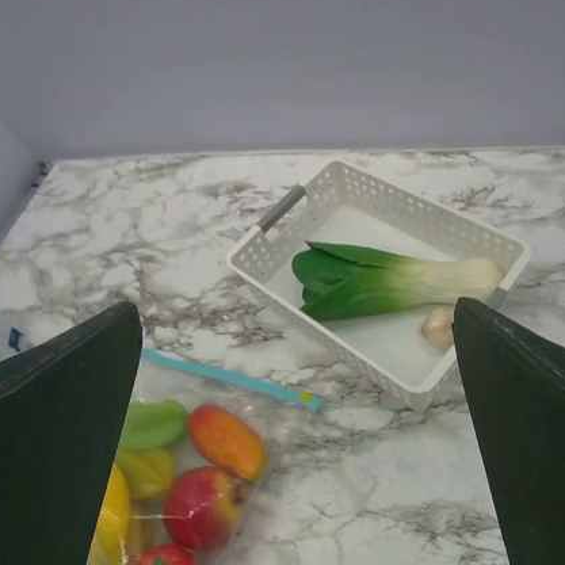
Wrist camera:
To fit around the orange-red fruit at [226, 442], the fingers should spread 5 cm.
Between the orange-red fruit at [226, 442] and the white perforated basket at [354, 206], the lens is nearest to the orange-red fruit.
